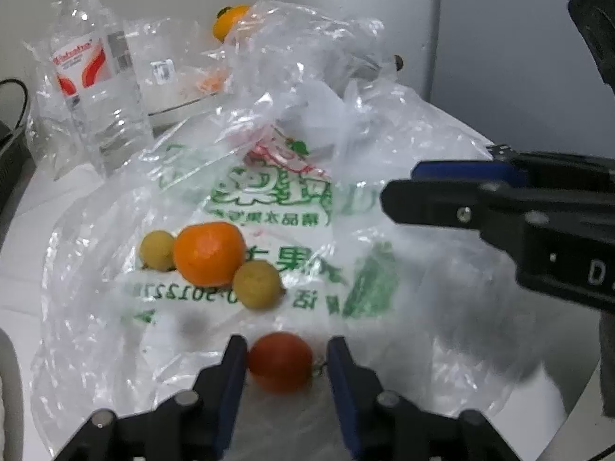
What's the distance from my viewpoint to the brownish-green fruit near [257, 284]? 5.4 in.
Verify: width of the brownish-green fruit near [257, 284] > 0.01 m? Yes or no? Yes.
